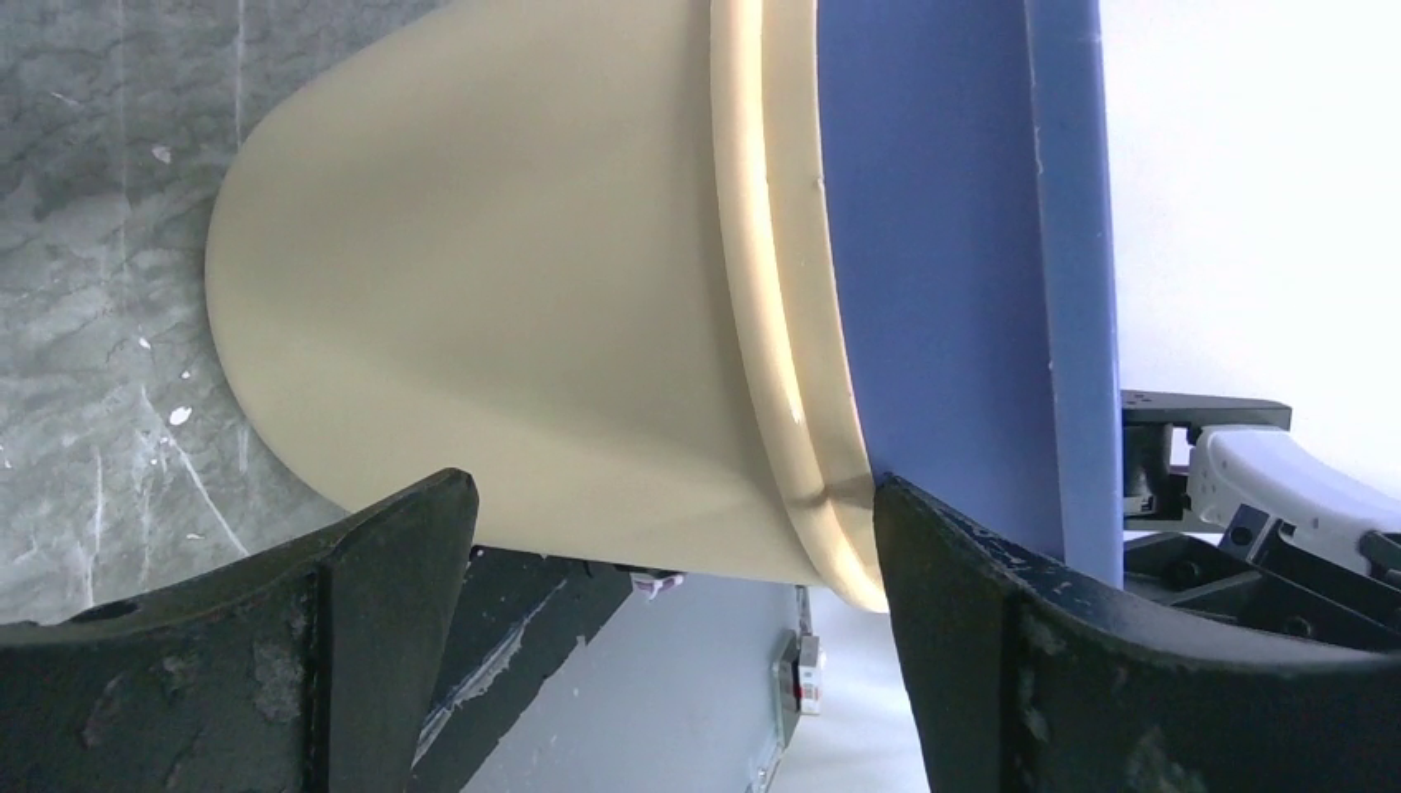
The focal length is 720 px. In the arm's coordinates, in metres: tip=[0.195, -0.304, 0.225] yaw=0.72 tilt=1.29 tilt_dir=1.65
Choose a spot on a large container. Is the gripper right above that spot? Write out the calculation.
Large container: at (625, 235)
Where the gripper would land: (112, 443)
Gap right in the picture: about -0.005 m (measured in the arm's xy plane; from this camera angle, the point appears right of the landing spot)
Gap up in the picture: about 0.051 m
Picture right, in the arm's axes = (cos(yaw), sin(yaw)) = (cos(0.72), sin(0.72)) = (0.752, 0.659)
Picture up, in the arm's axes = (-sin(yaw), cos(yaw)) = (-0.659, 0.752)
Move = gap right * picture right + gap up * picture up = -0.005 * (0.752, 0.659) + 0.051 * (-0.659, 0.752) = (-0.037, 0.035) m
Target = tip + move = (0.195, -0.304) + (-0.037, 0.035) = (0.158, -0.269) m
Distance to move = sqrt((-0.037)^2 + 0.035^2) = 0.051 m
Lined up (within 0.02 m)? 0.051 >= 0.02, so no
